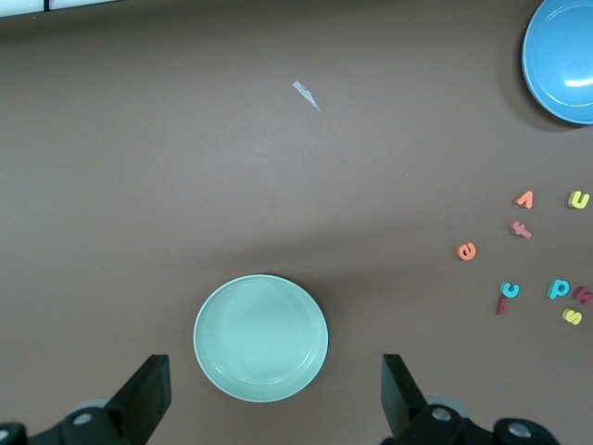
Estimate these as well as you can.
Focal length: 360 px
How far is the blue plate at x=561, y=57 to the green plate at x=261, y=337? Report lengths in m.
0.599 meters

If I'm looking through this camera, how far away is the blue plate at x=561, y=57? Report lengths in m.
0.510 meters

Tell me the distance between the camera and the green plate at x=261, y=337. Report lengths in m.
0.549 meters

I'd like the distance from the camera to pixel x=236, y=254. Report lengths in m.
0.538 meters

Work out how far pixel x=478, y=211 is from the camera's viewpoint. Report lengths in m.
0.538 meters

Please determine how far apart pixel x=50, y=151 and pixel x=236, y=254 are. Report lengths in m.
0.307 meters

At what distance from the camera does pixel x=50, y=151 appear? Report lengths in m.
0.515 meters

